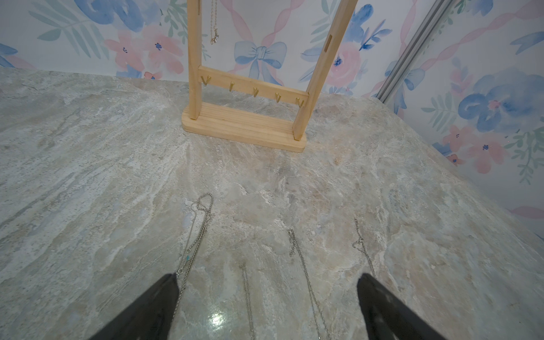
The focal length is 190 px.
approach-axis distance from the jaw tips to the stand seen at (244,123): 33cm
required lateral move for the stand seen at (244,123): left
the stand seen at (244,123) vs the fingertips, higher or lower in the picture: higher
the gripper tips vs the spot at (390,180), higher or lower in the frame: lower
